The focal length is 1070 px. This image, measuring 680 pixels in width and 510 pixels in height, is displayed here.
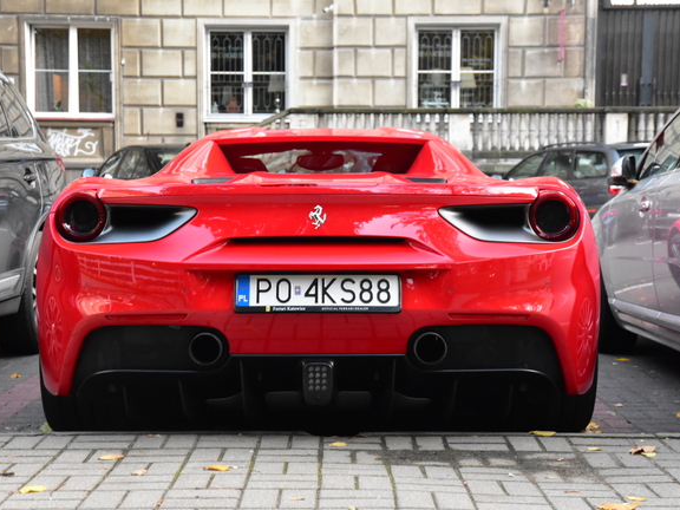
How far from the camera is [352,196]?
3800mm

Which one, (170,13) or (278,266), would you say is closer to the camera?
(278,266)

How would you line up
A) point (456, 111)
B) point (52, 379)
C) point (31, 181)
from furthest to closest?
1. point (456, 111)
2. point (31, 181)
3. point (52, 379)

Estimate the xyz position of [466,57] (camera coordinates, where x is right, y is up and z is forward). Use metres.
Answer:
(2.75, 4.29, 23.22)

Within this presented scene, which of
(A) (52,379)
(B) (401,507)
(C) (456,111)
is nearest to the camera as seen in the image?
(B) (401,507)

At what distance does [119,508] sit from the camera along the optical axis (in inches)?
128

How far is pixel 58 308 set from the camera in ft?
12.7

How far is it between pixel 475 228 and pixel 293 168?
4.29 feet

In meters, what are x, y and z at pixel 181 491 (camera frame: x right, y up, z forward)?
(-0.51, -0.76, 3.42)

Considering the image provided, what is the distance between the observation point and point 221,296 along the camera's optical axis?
12.3ft

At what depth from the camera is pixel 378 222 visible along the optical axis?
379cm

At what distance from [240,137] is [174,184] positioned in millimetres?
957

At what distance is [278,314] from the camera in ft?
12.3

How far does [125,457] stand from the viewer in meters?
3.87

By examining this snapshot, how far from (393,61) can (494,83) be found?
7.43 feet

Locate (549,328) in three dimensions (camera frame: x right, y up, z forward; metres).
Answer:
(0.75, -0.27, 3.85)

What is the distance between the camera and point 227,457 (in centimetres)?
386

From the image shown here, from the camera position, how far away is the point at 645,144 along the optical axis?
14175mm

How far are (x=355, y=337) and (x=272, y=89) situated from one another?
20.1 metres

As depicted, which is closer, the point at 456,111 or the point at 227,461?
the point at 227,461

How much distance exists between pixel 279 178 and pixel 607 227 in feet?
10.9

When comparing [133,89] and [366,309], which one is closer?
[366,309]

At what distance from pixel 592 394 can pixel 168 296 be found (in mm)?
1680
